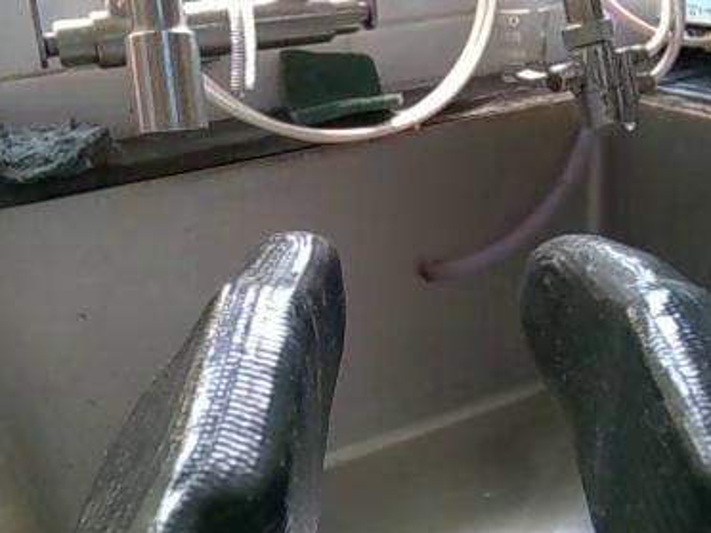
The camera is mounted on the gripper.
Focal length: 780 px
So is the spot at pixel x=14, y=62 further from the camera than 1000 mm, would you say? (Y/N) N.
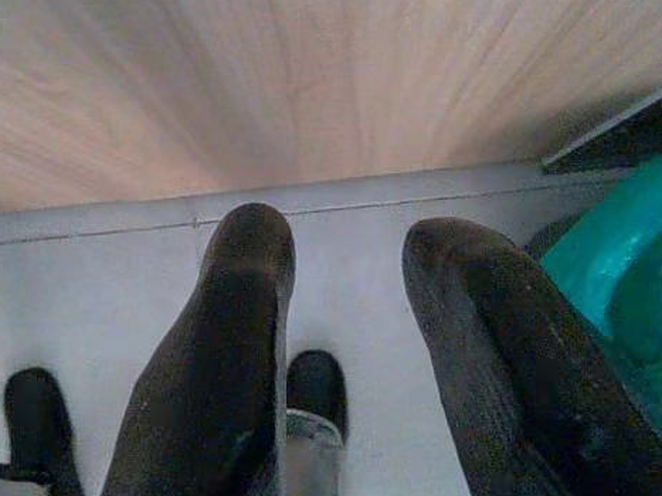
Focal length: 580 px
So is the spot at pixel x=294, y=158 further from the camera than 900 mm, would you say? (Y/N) N.
